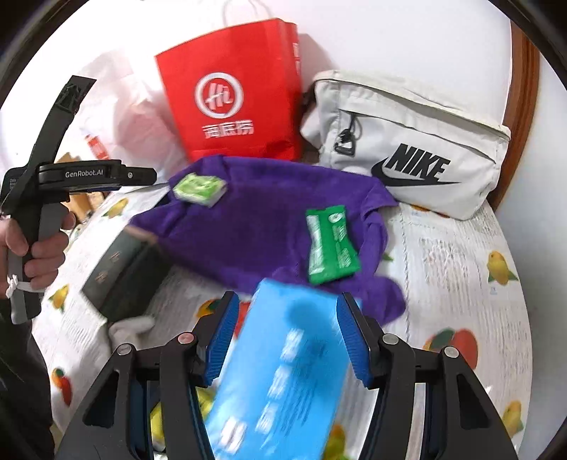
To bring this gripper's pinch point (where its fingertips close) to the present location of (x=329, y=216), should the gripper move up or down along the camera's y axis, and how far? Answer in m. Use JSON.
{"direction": "up", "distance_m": 0.071}

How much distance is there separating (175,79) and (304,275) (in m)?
0.381

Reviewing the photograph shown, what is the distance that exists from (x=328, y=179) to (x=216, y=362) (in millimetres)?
300

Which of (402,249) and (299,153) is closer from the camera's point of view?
(402,249)

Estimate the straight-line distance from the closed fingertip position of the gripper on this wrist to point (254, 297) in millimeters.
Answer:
57

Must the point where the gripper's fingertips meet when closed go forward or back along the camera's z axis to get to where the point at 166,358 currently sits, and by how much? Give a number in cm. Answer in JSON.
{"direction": "back", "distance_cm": 6.9}

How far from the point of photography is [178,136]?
1.274 ft

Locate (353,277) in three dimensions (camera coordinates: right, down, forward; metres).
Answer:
(0.065, 0.037, 0.209)

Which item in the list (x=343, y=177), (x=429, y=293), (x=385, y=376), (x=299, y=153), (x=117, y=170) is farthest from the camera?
(x=299, y=153)

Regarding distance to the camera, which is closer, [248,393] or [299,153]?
[248,393]

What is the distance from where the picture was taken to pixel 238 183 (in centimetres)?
36.7

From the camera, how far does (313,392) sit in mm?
121

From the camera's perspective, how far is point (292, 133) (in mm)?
334

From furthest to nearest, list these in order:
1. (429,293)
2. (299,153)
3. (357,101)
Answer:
(299,153)
(357,101)
(429,293)

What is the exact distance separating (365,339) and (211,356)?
59 millimetres

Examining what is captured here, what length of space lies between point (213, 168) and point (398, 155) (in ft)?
1.028

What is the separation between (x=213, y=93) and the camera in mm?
282

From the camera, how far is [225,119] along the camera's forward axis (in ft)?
1.047

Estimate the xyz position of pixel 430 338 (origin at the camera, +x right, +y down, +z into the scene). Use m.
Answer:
(0.152, 0.105, 0.180)

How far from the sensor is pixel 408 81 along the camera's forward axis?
0.227 meters

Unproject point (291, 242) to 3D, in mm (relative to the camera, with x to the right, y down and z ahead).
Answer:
(4, 2, 271)

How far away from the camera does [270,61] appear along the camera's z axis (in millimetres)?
235

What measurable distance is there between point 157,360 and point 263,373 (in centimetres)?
9.0

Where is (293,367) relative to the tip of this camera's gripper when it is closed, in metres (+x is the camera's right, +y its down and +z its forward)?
(0.002, 0.051, 0.004)

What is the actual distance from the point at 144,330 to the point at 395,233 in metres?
0.346

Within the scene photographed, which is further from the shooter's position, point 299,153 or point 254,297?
point 299,153

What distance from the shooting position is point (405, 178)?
0.272 m
